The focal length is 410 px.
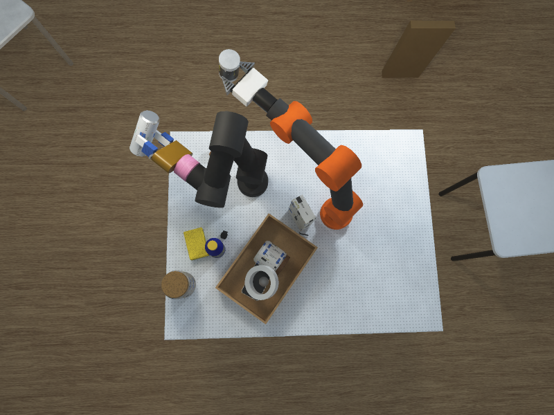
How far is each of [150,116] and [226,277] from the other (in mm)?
573

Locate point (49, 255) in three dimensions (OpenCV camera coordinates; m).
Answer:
(-1.243, 0.263, 2.215)

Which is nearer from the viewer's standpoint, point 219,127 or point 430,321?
point 219,127

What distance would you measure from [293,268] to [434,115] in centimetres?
160.3

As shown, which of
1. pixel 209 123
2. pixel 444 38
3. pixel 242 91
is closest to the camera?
pixel 242 91

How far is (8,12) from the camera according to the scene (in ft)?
6.515

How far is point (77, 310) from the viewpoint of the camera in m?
2.165

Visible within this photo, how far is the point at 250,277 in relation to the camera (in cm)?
131.1

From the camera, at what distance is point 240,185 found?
4.643ft

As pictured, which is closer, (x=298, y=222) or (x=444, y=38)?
(x=298, y=222)

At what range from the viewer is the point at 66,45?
2461mm

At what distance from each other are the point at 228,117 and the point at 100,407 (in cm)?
182.5

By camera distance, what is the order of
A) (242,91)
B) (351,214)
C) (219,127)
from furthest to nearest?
1. (351,214)
2. (242,91)
3. (219,127)

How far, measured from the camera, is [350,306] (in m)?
1.385

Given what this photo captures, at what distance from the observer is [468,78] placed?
2535 mm

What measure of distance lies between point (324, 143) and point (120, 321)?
163.1cm

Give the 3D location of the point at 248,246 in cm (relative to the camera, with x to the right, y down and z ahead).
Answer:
(-9.7, 13.5, 140.1)

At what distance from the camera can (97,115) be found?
2384 mm

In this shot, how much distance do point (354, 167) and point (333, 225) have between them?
0.370 m

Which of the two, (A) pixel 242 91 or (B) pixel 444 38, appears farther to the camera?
(B) pixel 444 38

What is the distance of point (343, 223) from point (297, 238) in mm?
192

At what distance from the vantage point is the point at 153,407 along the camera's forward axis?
208.8 centimetres

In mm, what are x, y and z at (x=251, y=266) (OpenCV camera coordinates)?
(-89, 204, 1394)
